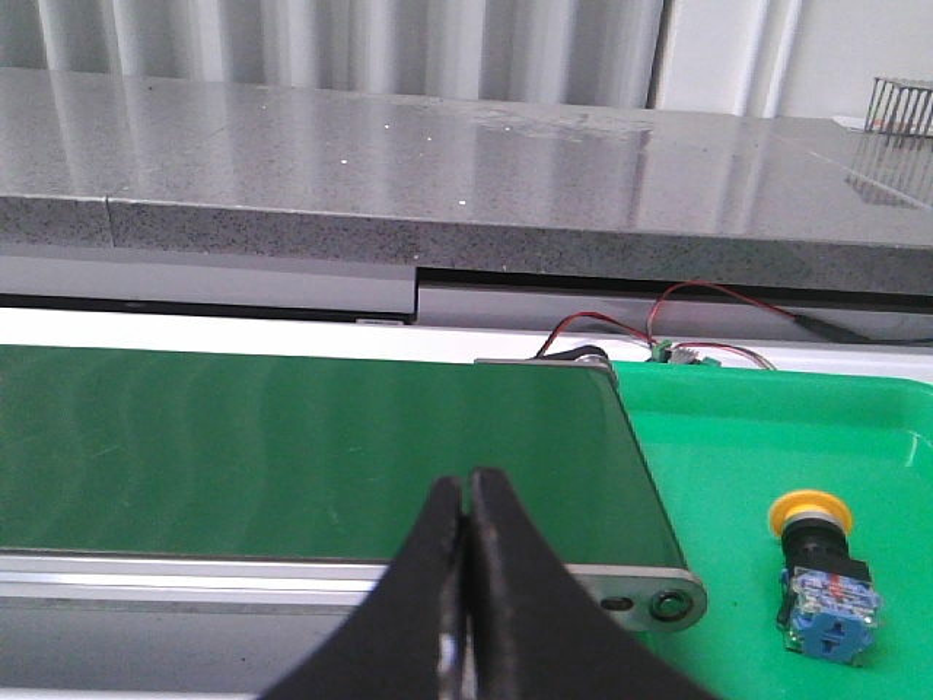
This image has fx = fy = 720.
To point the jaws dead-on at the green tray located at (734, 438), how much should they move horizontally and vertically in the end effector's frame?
Move the gripper 170 millimetres to the right and 155 millimetres down.

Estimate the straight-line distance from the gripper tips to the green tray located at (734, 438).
I'd put it at 389 millimetres.

